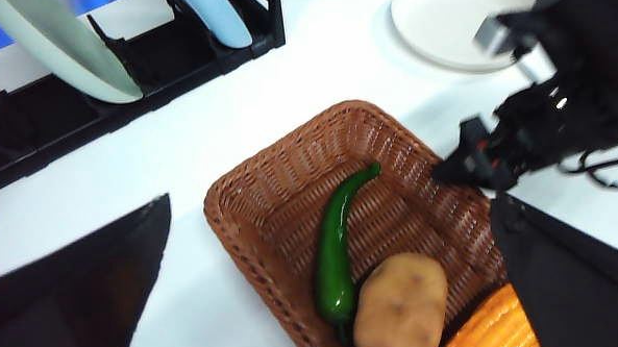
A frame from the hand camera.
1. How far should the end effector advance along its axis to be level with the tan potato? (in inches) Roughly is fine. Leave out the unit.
6
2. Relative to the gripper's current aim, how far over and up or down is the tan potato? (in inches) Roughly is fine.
right 2 and down 7
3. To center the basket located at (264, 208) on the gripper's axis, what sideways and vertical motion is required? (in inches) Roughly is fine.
left 3 and down 7
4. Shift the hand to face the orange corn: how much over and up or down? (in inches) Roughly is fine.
right 5 and down 8
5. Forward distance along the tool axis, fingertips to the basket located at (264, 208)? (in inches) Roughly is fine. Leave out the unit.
11
